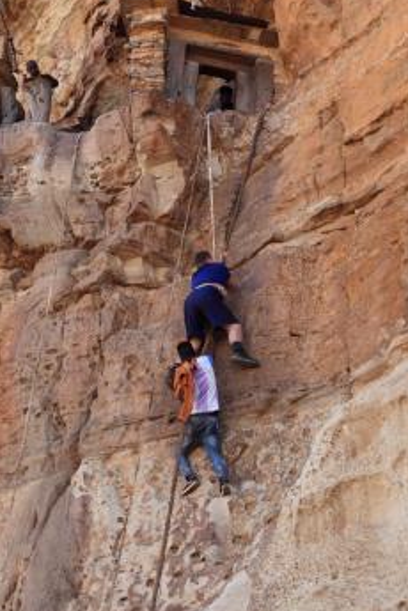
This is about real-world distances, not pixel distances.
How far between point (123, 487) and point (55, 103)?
8532 mm

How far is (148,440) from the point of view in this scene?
982 centimetres

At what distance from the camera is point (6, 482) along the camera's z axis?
403 inches

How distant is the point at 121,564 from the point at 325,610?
177 centimetres

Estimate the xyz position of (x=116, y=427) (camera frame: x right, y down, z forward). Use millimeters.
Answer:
(-613, 853, 9970)

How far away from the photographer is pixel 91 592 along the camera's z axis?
355 inches

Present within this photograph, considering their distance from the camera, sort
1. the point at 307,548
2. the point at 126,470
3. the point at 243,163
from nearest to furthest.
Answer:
the point at 307,548 → the point at 126,470 → the point at 243,163

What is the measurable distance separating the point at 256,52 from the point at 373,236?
4.26 meters

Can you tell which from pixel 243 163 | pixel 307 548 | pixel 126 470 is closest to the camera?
pixel 307 548

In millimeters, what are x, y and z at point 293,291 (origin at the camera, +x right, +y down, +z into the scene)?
(634, -101, 10053)

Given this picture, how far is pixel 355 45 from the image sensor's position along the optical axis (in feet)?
36.5

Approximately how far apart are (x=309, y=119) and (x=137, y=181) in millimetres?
1523

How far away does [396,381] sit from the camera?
8.39 m

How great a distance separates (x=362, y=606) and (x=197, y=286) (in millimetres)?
3279

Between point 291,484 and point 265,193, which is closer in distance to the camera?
point 291,484

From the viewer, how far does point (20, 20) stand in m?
20.4

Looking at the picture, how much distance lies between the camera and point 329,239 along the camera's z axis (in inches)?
395

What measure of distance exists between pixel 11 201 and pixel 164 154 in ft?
4.51

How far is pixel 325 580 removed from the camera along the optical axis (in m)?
7.94

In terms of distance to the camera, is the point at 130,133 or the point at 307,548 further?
the point at 130,133

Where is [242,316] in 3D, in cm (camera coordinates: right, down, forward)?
(28, 8, 1026)

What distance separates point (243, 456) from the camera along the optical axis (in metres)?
9.38

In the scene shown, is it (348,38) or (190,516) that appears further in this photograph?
(348,38)
